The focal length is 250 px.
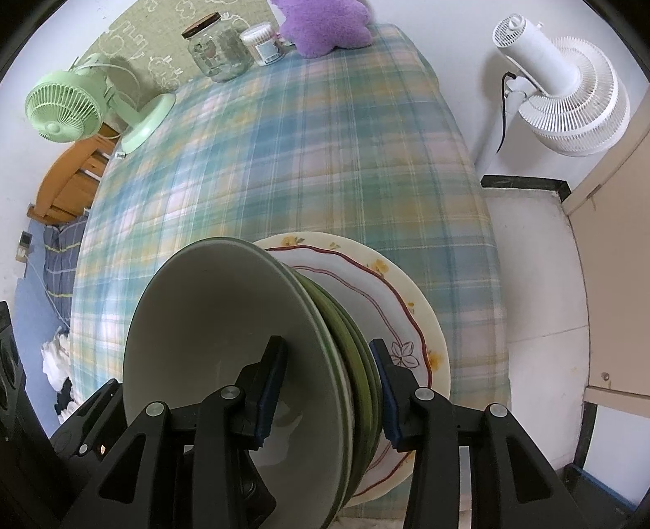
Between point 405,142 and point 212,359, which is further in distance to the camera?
point 405,142

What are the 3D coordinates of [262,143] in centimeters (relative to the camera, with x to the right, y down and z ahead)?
(-7.5, -14.5, 27.4)

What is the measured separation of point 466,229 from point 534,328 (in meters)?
0.909

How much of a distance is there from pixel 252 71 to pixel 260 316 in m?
0.449

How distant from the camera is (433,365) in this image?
126mm

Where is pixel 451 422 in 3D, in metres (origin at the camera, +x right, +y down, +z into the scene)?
(0.038, 0.046, 0.058)

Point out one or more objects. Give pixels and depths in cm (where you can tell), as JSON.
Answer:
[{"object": "cream floral plate", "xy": [409, 295], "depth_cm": 14.2}, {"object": "wooden chair", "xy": [66, 183]}, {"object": "white fan", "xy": [565, 96]}]

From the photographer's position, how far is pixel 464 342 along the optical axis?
0.545ft

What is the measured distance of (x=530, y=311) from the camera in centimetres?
73.5

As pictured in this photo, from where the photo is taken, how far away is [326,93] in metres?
0.274

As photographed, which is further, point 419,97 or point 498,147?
point 498,147

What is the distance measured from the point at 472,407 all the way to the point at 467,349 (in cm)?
4.8

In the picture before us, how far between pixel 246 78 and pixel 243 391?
467 millimetres

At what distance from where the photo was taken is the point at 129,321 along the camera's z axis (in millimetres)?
263

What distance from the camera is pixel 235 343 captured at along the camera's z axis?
125 mm

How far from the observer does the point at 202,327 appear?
12.1cm

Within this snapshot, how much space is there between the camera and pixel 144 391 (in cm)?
9.9

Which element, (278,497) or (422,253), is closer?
(278,497)
